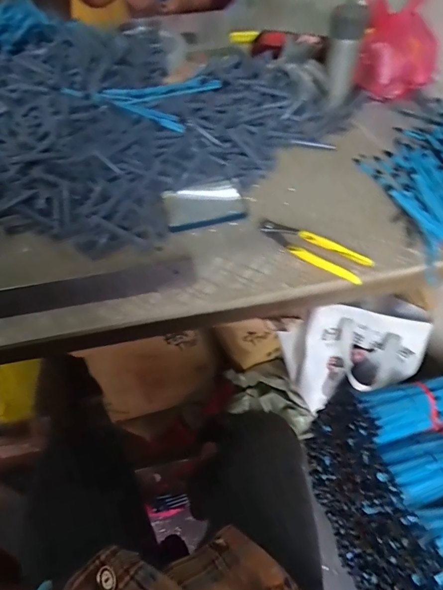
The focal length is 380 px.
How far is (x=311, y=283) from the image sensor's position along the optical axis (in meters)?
0.506

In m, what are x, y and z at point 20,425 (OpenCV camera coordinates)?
(-0.501, 0.325, 0.937)

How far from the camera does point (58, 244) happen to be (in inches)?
22.43

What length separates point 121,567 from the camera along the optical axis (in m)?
0.250

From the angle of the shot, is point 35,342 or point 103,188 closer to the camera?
point 35,342

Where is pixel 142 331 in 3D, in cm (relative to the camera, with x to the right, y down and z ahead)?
(-10.7, 4.9, 50.4)

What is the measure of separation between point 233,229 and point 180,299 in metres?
0.158

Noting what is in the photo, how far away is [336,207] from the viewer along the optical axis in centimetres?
62.4

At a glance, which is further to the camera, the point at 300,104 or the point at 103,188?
the point at 300,104

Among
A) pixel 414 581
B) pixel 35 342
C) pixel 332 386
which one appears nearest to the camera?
pixel 35 342

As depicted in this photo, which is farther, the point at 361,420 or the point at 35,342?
the point at 361,420

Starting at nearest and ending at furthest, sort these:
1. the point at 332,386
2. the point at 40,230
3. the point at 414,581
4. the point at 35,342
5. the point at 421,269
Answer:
1. the point at 35,342
2. the point at 421,269
3. the point at 40,230
4. the point at 414,581
5. the point at 332,386

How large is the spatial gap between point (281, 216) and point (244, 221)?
0.066m

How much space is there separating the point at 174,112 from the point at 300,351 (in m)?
0.602

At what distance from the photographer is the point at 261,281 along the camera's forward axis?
0.509 metres

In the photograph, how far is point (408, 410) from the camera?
75.8 cm

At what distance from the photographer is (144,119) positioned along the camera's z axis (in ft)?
2.272

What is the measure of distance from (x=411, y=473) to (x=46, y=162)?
84.7cm

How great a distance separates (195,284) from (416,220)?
34.6 cm

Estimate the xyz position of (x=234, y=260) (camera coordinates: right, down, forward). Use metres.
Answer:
(0.018, -0.049, 0.535)

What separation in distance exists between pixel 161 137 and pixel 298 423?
0.756 meters

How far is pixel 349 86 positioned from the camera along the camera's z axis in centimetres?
79.5

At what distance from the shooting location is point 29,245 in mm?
571
